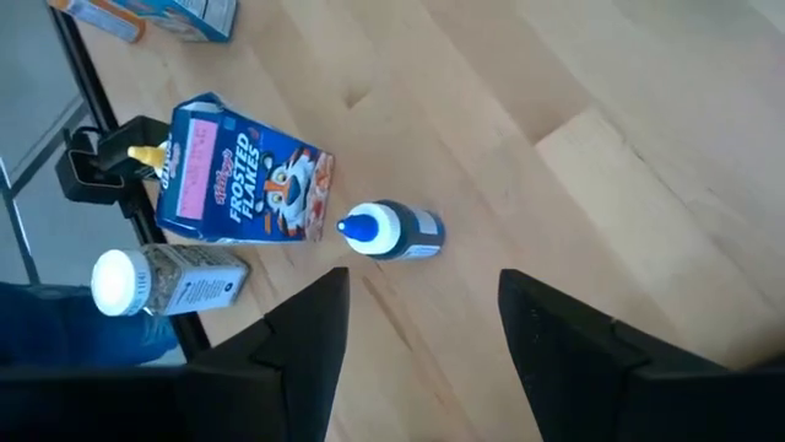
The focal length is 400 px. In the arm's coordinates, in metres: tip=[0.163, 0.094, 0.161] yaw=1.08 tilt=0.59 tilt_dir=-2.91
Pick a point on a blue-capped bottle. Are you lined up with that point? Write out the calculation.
Blue-capped bottle: at (391, 231)
Spot straight below the gripper: (512, 263)
Offset right in the picture ≈ -0.048 m
Offset up in the picture ≈ 0.018 m
Picture right, in the arm's axes = (cos(yaw), sin(yaw)) = (cos(1.08), sin(1.08)) = (0.471, 0.882)
Picture up, in the arm's axes = (-sin(yaw), cos(yaw)) = (-0.882, 0.471)
Move = offset right × picture right + offset up × picture up = -0.048 × (0.471, 0.882) + 0.018 × (-0.882, 0.471) = (-0.038, -0.034) m
Target = tip + move = (0.163, 0.094) + (-0.038, -0.034) = (0.125, 0.060) m
Length of the move = √((-0.038)² + (-0.034)²) = 0.051 m
Lined up (within 0.02 m)? 0.051 ≥ 0.02, so no
